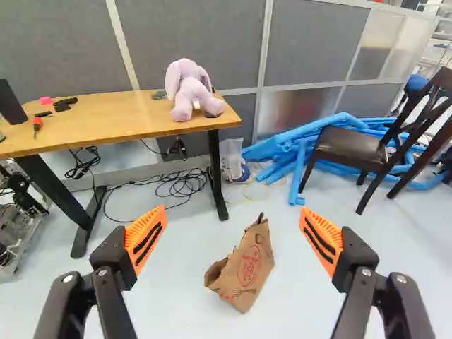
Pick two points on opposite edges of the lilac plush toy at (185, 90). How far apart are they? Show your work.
Actual size ≈ 21.4 cm
Opposite edges: (167, 95), (211, 84)
Apparent size = √((211 − 167)² + (95 − 84)²) = 45 px
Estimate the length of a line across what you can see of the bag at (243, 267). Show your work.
Actual size ≈ 33.5 cm
Opposite edges: (221, 298), (269, 233)
Apparent size = √((269 − 221)² + (298 − 233)²) = 81 px
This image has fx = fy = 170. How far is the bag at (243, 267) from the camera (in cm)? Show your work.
Depth = focal length × actual size / apparent size = 170 × 33.5 / 81 = 70.3 cm
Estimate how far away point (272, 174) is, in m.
1.456
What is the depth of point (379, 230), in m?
1.119
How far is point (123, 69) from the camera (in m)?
0.990
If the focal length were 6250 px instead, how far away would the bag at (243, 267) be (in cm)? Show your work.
Depth = focal length × actual size / apparent size = 6250 × 33.5 / 81 = 2584.9 cm
